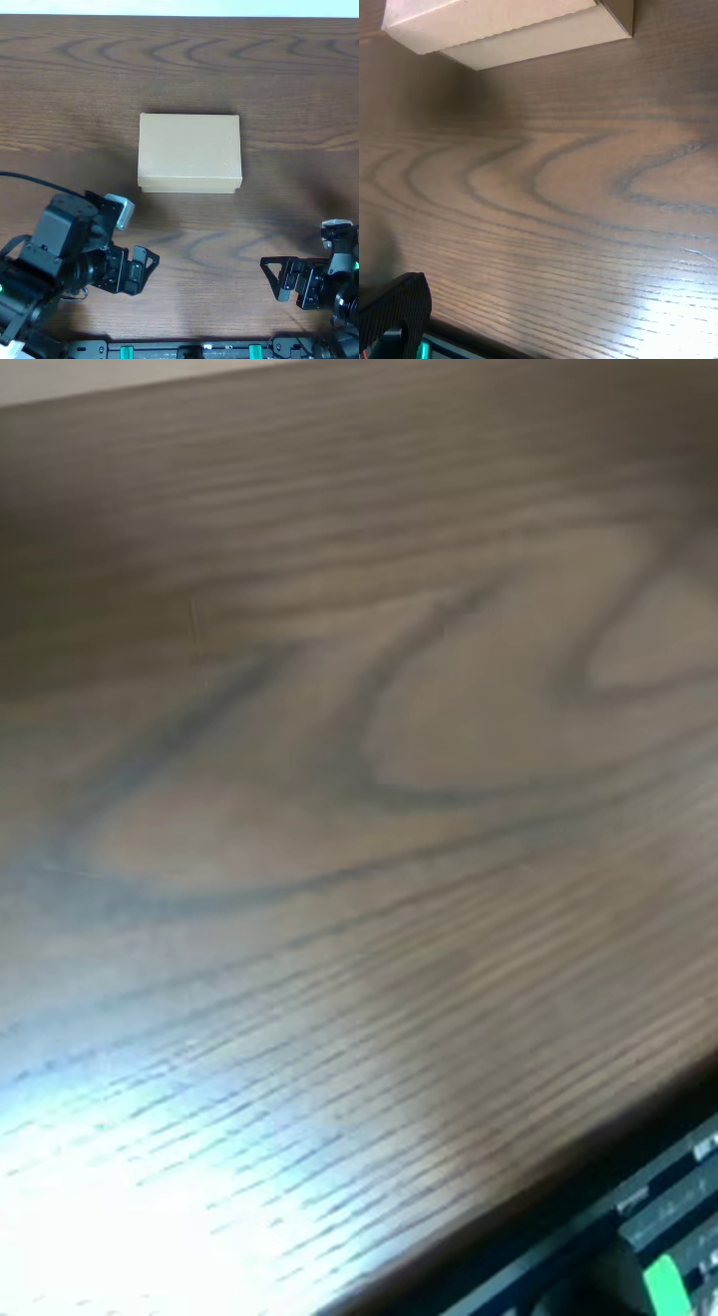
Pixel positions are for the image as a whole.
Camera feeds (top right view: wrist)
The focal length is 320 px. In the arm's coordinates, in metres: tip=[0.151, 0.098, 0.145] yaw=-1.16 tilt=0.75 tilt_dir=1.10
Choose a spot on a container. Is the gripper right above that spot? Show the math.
Container: pixel (505, 25)
Where the gripper would land: (695, 252)
Error right in the picture ~ -0.122 m
Error up in the picture ~ 0.173 m
Picture right, in the arm's axes = (cos(yaw), sin(yaw)) = (cos(-1.16), sin(-1.16)) = (0.399, -0.917)
Picture up, in the arm's axes = (-sin(yaw), cos(yaw)) = (0.917, 0.399)
Move = error right * picture right + error up * picture up = -0.122 * (0.399, -0.917) + 0.173 * (0.917, 0.399) = (0.110, 0.181) m
New position = tip + move = (0.151, 0.098) + (0.110, 0.181) = (0.261, 0.279) m
Distance to move = sqrt(0.110**2 + 0.181**2) = 0.212 m
Lined up (within 0.02 m)? 0.212 >= 0.02, so no
